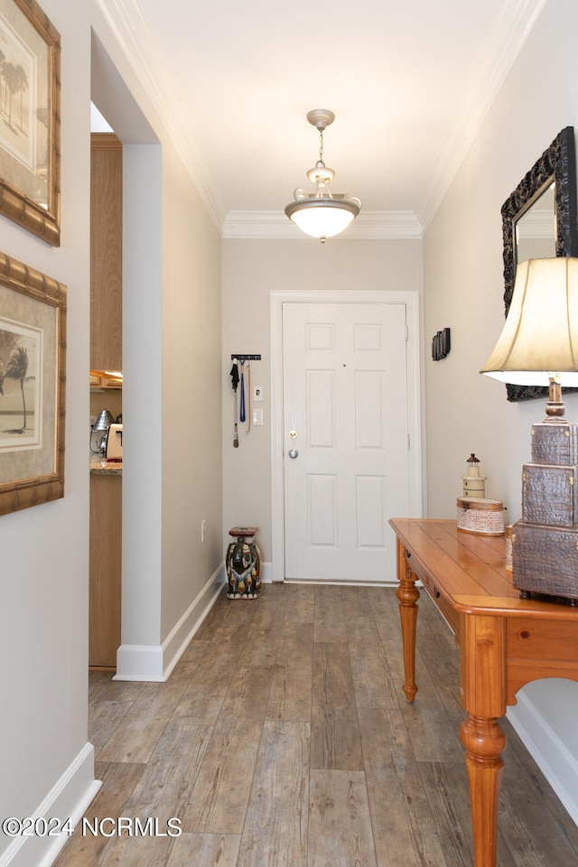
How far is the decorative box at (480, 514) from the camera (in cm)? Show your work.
Opposite edges: (456, 516), (504, 516)
True size ≈ 17.4 cm
Size in the image = 504 - 456 = 48 px
Focal length ≈ 540 px
Distance from the camera = focal length · true size / size in the image = 540 · 17.4 / 48 = 195.8 cm
